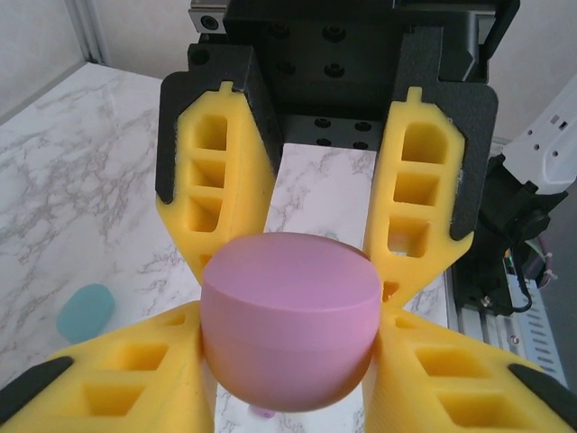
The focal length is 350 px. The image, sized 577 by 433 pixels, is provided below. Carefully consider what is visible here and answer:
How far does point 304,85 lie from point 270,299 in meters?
0.09

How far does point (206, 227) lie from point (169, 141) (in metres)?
0.03

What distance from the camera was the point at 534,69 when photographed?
59.5cm

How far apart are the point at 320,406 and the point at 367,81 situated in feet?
0.32

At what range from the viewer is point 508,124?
2.212 ft

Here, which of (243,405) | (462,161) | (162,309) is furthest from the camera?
(162,309)

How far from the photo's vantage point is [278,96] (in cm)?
13.3

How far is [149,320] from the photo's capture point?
0.08m

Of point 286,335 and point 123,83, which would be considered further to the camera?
point 123,83

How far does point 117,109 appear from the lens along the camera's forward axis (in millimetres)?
615

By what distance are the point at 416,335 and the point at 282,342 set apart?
2.9 cm

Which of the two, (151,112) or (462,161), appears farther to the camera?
(151,112)

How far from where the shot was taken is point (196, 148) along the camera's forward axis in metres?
0.10

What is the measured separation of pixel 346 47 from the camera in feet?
0.34

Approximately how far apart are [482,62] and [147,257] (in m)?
0.41

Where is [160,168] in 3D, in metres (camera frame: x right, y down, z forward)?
(-0.037, -0.014, 0.101)

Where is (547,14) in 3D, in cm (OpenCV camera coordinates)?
(40.0, -30.8, 53.5)

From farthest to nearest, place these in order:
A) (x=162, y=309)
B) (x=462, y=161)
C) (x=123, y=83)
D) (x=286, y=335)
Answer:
(x=123, y=83)
(x=162, y=309)
(x=462, y=161)
(x=286, y=335)

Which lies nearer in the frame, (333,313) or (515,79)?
(333,313)

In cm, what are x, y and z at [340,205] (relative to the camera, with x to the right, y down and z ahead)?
(8.0, -1.6, 52.6)

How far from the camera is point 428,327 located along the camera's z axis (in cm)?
7.4

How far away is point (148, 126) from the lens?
594 millimetres
